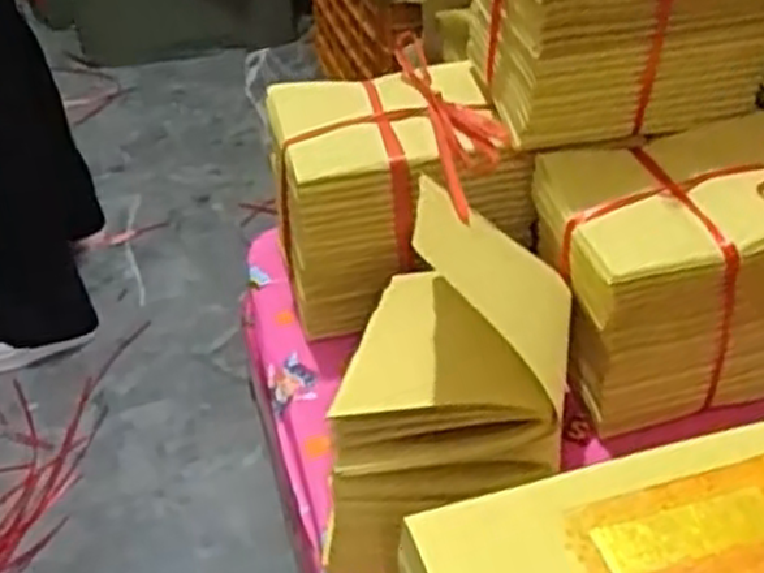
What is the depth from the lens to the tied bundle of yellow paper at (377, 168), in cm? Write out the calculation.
Edges: (277, 218), (531, 168)
Real span parallel to the image plane ≈ 18.0 cm
Apparent span = √((531 - 277)² + (218 - 168)²) = 259 px
Focal length ≈ 1040 px
Depth = focal length × real span / apparent span = 1040 × 18.0 / 259 = 72.3 cm
